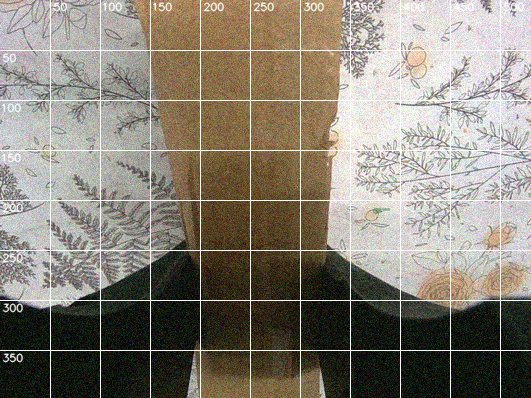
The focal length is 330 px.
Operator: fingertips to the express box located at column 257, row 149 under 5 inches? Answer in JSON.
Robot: {"value": true}
